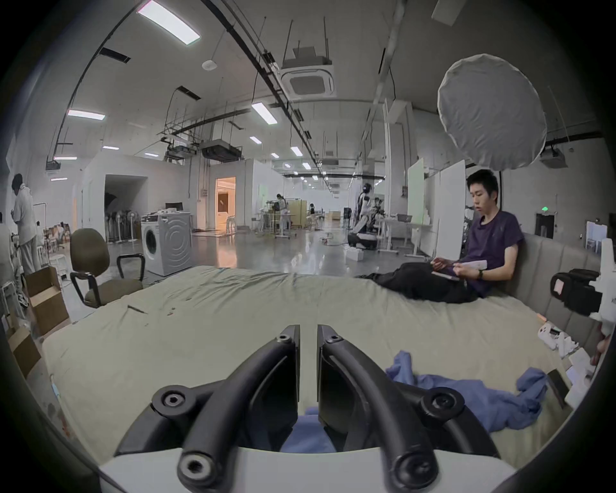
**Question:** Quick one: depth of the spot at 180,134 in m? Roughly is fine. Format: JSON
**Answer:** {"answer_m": 5.0}

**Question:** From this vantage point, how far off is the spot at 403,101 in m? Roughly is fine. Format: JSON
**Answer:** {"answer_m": 2.9}

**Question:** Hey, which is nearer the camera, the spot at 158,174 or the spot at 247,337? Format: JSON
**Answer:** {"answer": "spot at 247,337"}

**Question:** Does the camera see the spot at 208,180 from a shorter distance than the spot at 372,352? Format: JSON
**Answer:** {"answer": false}

